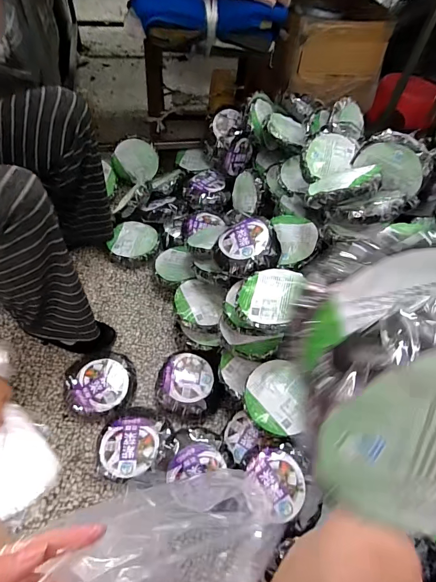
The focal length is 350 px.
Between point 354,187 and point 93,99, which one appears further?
point 93,99

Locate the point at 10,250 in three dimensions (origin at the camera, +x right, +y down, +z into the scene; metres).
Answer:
(-0.351, -0.068, 0.594)

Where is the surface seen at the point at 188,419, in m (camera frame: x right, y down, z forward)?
(-0.069, 0.297, 0.813)

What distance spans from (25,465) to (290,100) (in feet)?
3.966

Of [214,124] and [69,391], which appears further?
[214,124]

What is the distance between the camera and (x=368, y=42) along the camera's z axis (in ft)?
3.898

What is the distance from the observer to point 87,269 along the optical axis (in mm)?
1049

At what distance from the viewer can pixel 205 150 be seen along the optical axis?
1235 mm

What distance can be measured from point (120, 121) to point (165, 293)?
0.992 meters

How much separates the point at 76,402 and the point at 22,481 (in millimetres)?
171

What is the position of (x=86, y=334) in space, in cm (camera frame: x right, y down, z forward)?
(-30.8, 10.2, 82.3)

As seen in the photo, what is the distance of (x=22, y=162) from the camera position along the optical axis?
2.500 ft

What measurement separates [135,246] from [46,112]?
415mm

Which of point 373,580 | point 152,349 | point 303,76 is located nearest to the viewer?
point 373,580

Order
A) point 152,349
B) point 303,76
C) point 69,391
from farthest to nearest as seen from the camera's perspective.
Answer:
point 303,76 > point 152,349 > point 69,391

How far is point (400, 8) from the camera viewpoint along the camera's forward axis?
1.737m

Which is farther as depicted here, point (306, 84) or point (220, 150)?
point (306, 84)

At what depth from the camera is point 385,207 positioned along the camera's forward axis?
0.705 m

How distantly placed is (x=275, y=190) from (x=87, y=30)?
6.012 ft

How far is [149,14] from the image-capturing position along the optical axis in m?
0.937

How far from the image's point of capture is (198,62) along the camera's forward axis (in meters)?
1.899

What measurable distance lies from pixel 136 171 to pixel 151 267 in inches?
15.35

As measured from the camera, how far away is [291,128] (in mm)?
1037
